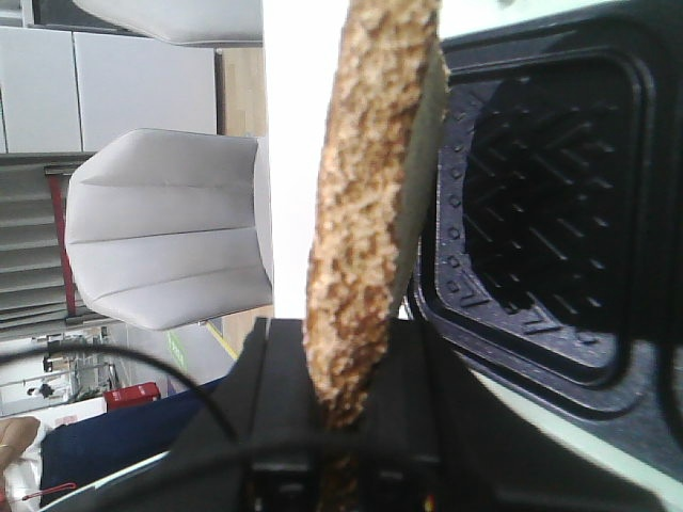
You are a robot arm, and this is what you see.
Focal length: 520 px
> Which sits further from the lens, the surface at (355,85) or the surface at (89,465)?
The surface at (89,465)
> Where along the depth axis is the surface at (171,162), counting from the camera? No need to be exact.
1.3 meters
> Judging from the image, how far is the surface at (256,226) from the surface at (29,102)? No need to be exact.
1.8 meters
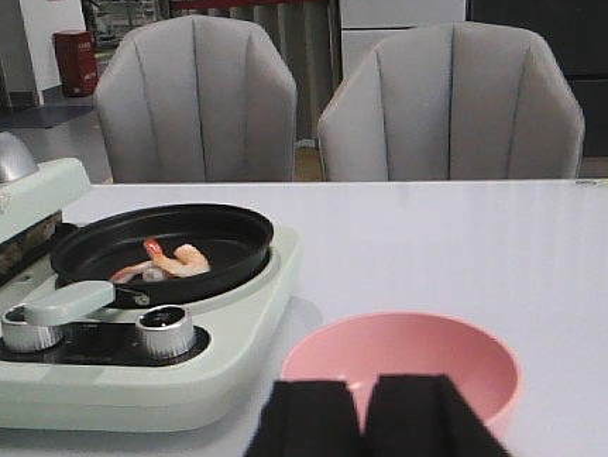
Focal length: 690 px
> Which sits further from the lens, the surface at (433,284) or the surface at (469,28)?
The surface at (469,28)
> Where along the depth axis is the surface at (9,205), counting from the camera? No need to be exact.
0.5 meters
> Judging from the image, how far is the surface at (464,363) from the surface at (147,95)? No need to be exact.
1.5 meters
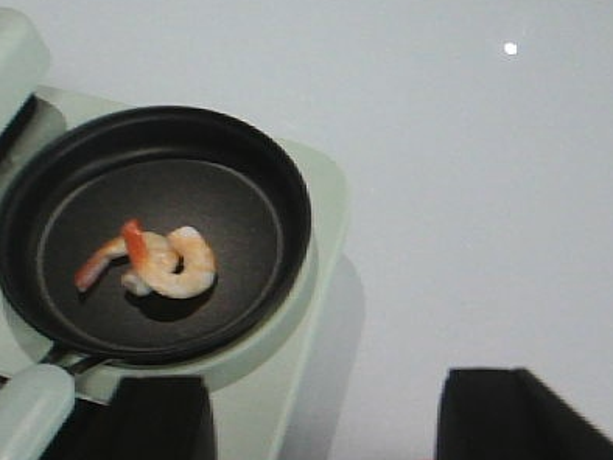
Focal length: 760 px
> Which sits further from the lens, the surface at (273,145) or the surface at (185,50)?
The surface at (185,50)
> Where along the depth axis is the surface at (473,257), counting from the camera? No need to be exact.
0.5 meters
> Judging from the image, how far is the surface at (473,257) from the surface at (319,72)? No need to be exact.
0.2 meters
